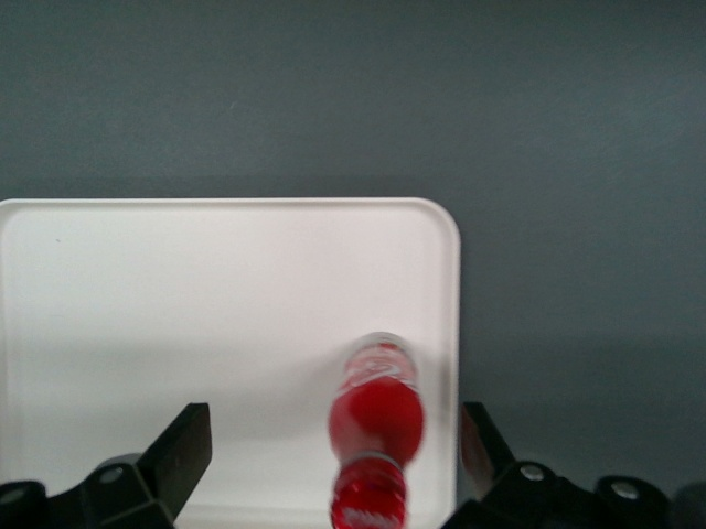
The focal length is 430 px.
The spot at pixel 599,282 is 0.0 cm above the table.
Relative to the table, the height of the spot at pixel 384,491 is 18.4 cm.
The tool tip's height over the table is 18.1 cm.
